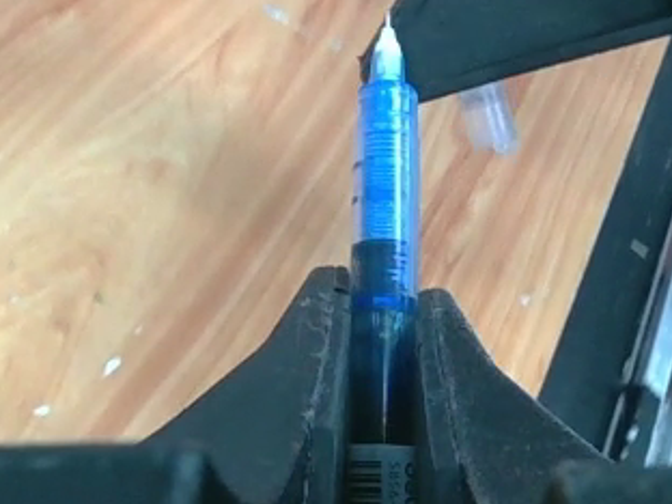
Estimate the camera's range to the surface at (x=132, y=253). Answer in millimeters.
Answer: 341 millimeters, roughly.
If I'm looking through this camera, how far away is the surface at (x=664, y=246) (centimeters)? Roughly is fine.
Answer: Approximately 43 centimeters.
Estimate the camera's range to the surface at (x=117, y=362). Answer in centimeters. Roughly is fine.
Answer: 32 centimeters or so.
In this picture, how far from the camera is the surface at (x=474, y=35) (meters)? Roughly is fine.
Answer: Its depth is about 0.20 meters.
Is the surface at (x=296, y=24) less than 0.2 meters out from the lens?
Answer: no
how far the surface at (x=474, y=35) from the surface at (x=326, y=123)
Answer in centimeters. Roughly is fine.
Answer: Roughly 20 centimeters in a straight line.
